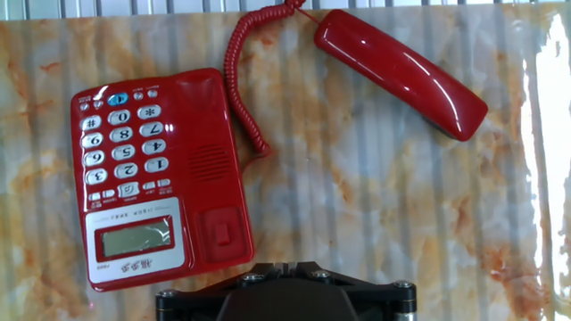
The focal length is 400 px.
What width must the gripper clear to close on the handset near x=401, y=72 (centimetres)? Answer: 4.6 centimetres
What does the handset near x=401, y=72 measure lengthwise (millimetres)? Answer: 193 millimetres
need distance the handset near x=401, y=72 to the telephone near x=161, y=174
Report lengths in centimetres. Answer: 26.0 centimetres
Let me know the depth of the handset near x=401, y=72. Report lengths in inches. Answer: 15.8 inches
